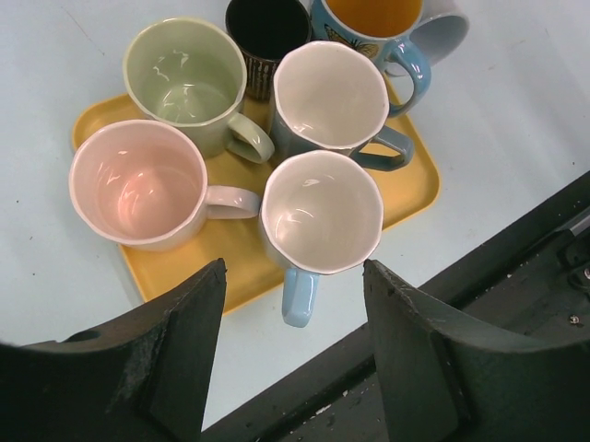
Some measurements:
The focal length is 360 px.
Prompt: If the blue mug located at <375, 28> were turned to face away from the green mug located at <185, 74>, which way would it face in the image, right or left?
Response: Right

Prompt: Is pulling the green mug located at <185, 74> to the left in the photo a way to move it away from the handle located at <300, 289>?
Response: Yes

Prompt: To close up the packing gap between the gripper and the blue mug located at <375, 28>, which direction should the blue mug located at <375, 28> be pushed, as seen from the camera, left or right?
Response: Left

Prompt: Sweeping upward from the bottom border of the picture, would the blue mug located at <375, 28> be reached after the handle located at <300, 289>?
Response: Yes

